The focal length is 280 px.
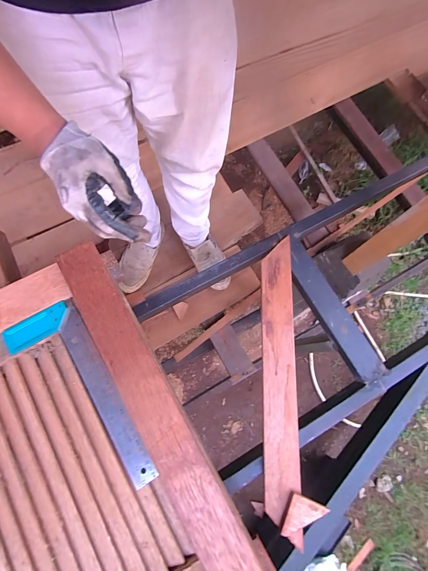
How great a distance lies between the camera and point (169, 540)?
38.7 centimetres

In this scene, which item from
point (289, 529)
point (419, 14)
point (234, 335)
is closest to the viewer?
point (289, 529)

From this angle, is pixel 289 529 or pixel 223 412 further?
pixel 223 412

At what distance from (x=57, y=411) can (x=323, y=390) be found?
1.567 metres

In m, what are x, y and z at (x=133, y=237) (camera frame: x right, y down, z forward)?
(-0.100, -0.060, 0.343)

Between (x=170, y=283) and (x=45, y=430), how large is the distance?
2.102 ft

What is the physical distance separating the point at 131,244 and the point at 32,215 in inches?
16.63

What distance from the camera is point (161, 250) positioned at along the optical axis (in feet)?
3.324

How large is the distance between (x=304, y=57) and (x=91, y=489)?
1.844 metres

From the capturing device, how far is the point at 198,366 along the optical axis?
5.312 ft

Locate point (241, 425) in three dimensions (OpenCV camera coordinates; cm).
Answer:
(15.1, 77.1, 152.0)

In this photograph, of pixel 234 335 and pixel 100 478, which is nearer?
pixel 100 478

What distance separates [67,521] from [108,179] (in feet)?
1.515

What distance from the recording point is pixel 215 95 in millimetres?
473

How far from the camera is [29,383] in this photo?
0.434 meters

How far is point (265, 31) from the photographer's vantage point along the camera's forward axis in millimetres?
1421

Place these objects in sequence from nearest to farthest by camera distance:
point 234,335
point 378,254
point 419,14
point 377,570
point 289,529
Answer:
point 289,529 < point 378,254 < point 234,335 < point 377,570 < point 419,14

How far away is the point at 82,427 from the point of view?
419 millimetres

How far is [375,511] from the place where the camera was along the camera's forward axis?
1.389 meters

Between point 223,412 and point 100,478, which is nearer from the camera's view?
point 100,478

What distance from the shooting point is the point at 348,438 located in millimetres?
1488

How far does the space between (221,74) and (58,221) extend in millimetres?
852

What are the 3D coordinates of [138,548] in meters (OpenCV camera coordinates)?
(-0.103, 0.362, 0.380)
